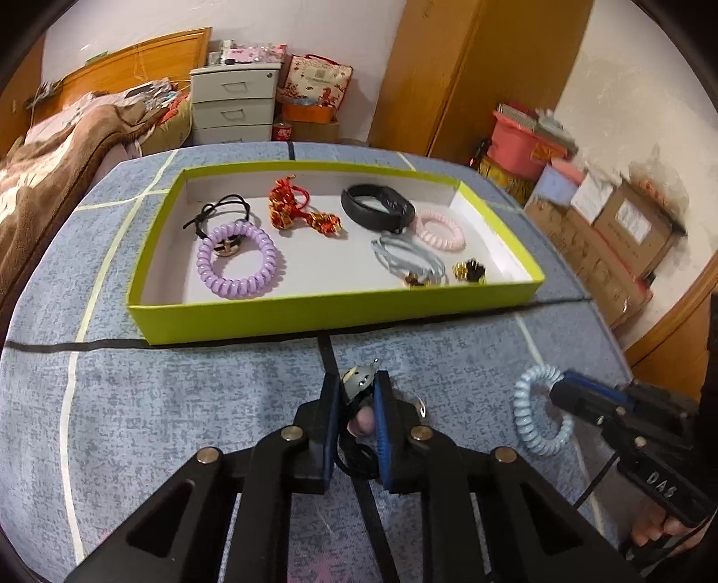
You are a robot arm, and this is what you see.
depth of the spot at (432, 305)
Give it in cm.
15.7 cm

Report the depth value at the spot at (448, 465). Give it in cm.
6.4 cm

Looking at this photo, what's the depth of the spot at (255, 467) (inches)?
2.5 in

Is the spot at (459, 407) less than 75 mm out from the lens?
nope

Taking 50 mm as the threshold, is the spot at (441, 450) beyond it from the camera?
yep

